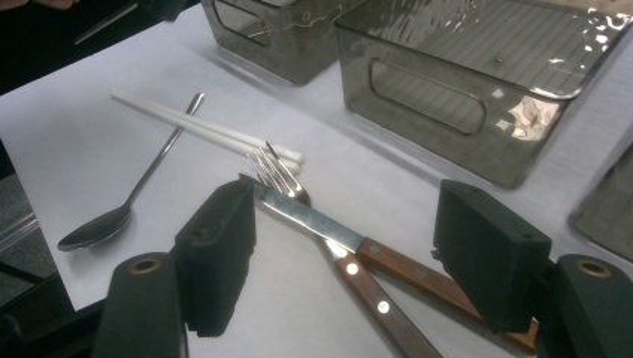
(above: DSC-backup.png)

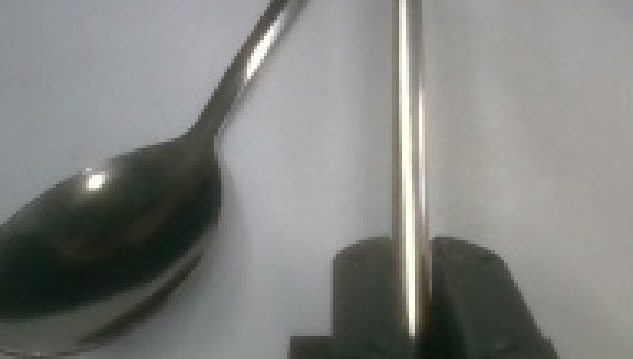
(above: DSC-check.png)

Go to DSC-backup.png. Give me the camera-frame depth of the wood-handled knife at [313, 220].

21.2 centimetres

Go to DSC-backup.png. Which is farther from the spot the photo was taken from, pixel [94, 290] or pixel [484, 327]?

pixel [94, 290]

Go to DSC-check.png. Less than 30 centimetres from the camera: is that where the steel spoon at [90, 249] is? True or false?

true

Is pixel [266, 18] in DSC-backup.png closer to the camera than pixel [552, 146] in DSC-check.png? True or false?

false

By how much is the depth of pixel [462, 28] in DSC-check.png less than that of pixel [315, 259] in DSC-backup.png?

6.1 centimetres

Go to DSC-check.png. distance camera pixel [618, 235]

12.0 centimetres

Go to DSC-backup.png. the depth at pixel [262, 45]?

30.9 centimetres

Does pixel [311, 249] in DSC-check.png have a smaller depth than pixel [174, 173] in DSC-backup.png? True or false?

true

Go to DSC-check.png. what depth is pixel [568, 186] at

12.5 centimetres

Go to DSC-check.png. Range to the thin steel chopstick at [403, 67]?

13.4 centimetres

